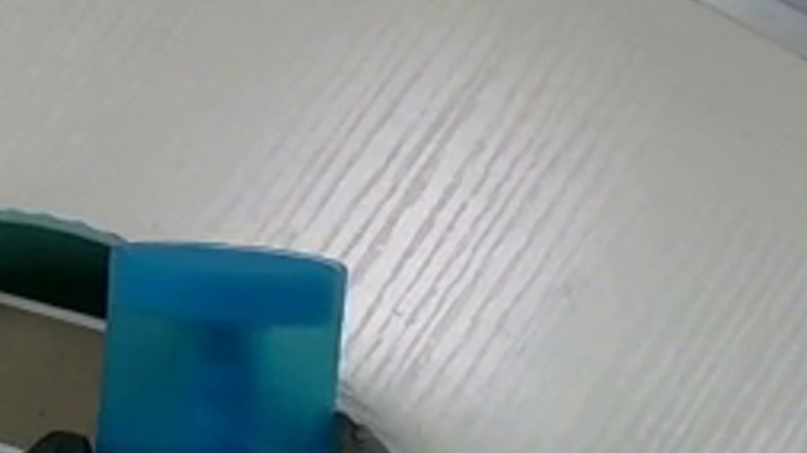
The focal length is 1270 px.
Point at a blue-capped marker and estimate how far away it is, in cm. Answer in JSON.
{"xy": [218, 400], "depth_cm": 13.2}
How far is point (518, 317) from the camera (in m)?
0.259
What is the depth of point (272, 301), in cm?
13.1
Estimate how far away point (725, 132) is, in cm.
25.4
